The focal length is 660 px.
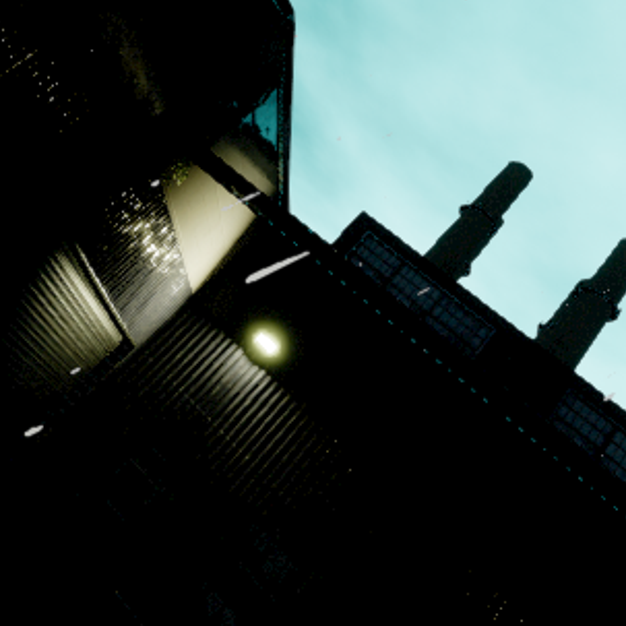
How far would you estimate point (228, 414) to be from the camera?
42.2 feet

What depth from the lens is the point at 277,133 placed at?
447 inches

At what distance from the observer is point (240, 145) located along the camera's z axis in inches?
416

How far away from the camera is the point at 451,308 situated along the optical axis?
1720cm

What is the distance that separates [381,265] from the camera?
57.4 ft

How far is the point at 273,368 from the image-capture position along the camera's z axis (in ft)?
43.3

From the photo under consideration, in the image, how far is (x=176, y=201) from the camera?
33.3 ft

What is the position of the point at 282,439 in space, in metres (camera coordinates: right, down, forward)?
(-0.59, 2.21, 12.77)

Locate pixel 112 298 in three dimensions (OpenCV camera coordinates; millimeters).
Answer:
(-3266, -247, 10756)

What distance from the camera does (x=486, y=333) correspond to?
17.0 meters

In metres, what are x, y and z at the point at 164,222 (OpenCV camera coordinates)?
(-2.36, -1.44, 10.32)

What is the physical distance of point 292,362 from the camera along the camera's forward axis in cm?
1324
